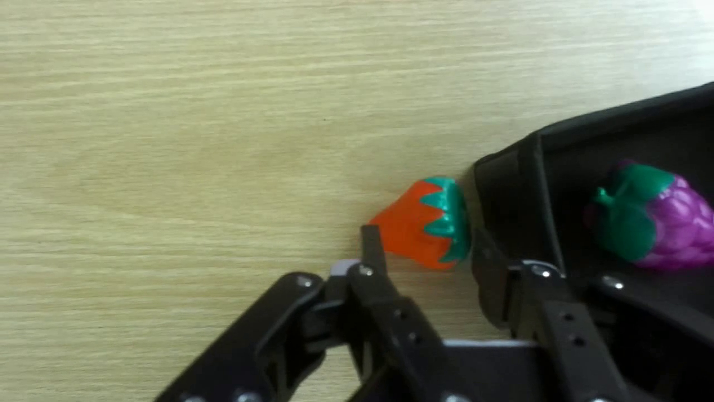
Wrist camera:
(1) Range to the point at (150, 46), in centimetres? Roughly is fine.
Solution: 22 centimeters.
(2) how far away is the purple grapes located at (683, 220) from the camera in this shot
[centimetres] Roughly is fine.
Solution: 17 centimeters.
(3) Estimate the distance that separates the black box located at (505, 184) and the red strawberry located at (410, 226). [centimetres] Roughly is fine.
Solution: 5 centimeters.
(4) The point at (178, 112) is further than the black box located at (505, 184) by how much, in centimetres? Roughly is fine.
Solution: 4 centimeters.
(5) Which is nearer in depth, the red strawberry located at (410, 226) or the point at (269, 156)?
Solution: The red strawberry located at (410, 226).
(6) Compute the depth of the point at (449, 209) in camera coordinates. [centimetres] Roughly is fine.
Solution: 18 centimeters.
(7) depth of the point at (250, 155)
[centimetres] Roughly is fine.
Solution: 22 centimeters.
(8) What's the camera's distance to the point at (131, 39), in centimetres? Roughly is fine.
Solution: 22 centimeters.
